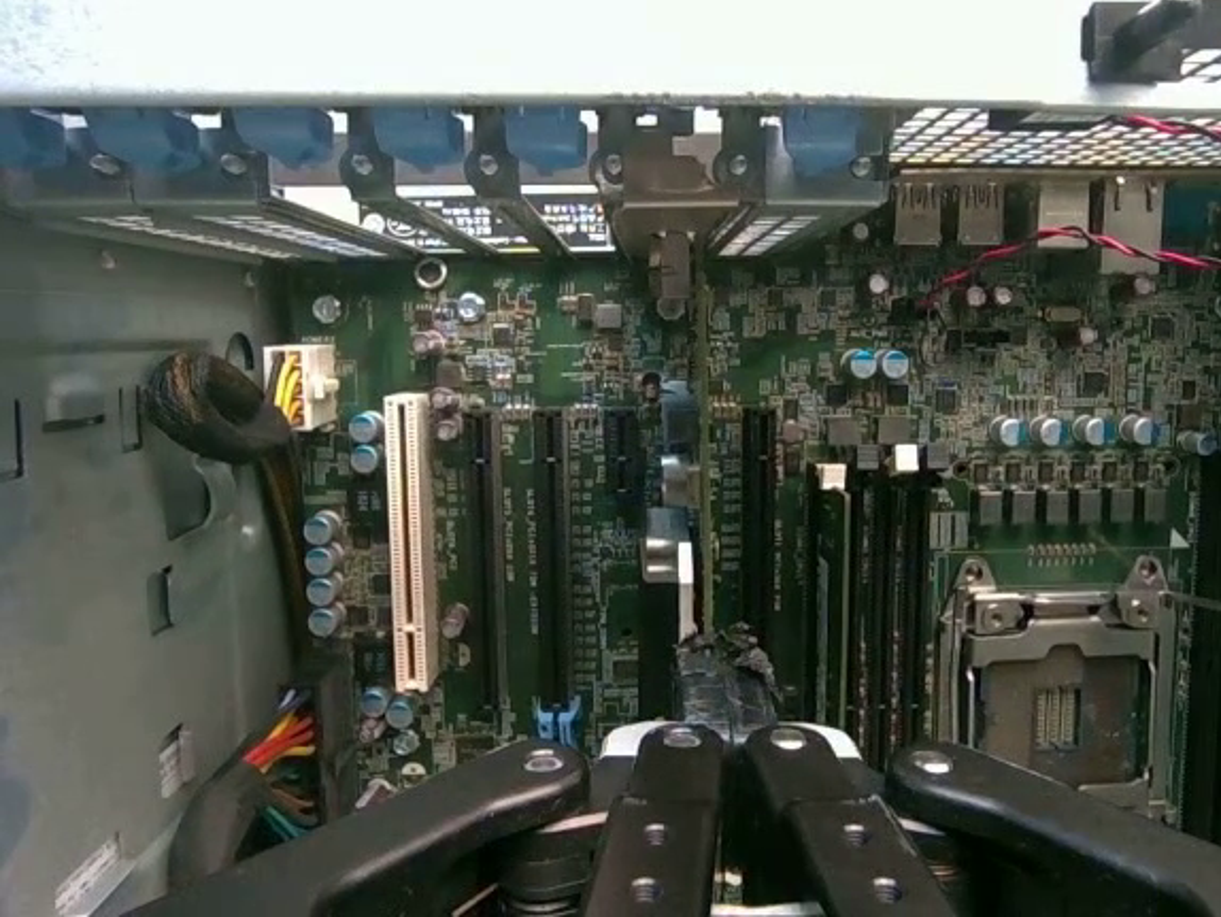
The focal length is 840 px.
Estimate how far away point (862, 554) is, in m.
0.253
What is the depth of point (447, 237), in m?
0.201
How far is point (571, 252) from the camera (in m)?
0.239
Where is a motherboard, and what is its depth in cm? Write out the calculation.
Pixel: (920, 492)
Edges: (305, 467), (1196, 505)
Span in pixels = sqrt((1196 - 305)^2 + (505 - 467)^2) = 892 px
True span: about 27.3 cm
Distance = focal length * true span / span in pixels = 840 * 27.3 / 892 = 25.7 cm
